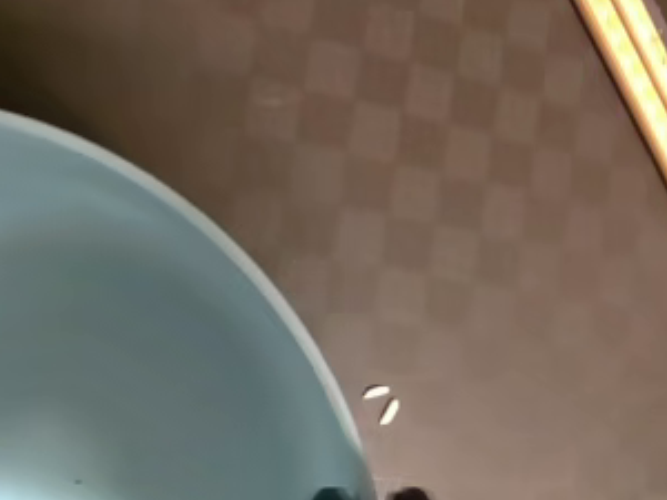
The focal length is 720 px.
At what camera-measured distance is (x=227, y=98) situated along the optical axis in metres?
0.160

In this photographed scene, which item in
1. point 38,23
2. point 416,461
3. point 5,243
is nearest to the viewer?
point 5,243

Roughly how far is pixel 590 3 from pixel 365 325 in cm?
10.3

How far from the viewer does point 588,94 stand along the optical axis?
7.41 inches

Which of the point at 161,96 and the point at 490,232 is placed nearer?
the point at 161,96

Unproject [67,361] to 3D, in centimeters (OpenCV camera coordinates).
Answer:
(-4.2, 1.8, 11.5)

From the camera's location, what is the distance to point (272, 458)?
11.6cm

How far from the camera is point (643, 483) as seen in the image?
0.192 meters

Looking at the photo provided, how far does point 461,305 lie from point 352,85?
5.9 cm

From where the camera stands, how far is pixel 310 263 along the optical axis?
165 millimetres

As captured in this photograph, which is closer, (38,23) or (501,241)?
(38,23)

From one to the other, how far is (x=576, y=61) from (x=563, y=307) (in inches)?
2.55

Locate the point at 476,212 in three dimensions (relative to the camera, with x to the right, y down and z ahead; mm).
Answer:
(36, -9, 178)

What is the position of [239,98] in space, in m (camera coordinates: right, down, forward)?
(-0.020, -0.033, 0.160)

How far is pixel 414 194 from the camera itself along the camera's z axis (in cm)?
17.3

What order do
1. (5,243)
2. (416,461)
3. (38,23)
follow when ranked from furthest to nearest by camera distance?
(416,461), (38,23), (5,243)

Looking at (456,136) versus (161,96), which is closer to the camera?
(161,96)

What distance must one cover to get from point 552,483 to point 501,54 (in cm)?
11.1

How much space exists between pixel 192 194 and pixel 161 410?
5.4 centimetres

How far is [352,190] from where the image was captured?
168 millimetres

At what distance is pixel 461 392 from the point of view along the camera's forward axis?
176 millimetres

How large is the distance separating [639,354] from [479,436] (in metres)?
0.053

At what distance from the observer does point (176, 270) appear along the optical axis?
11.4 centimetres
